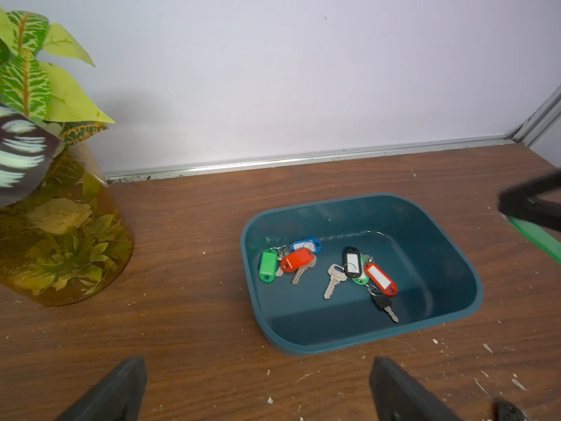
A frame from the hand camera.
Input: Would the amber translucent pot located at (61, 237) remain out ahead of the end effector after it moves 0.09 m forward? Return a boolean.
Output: True
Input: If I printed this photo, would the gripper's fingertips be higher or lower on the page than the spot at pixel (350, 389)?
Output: Higher.
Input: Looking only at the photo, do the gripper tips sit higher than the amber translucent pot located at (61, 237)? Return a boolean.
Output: False.
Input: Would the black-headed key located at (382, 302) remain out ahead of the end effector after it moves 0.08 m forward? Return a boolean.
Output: True
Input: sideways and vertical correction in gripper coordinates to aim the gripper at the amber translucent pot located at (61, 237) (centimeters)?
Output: 19.6 cm left, then 3.0 cm down.
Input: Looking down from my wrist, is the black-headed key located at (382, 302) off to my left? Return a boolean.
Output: False
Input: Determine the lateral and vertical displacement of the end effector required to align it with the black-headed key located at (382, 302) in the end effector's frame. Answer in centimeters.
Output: 16.4 cm right, then 12.6 cm down.
